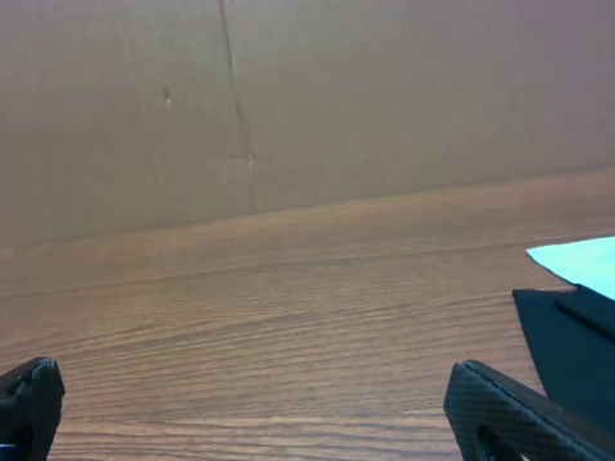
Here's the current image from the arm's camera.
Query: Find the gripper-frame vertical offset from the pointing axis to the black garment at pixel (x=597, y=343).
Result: down: 13.0cm
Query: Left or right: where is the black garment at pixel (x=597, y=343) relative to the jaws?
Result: right
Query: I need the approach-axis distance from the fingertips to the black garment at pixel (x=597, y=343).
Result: 16.8cm
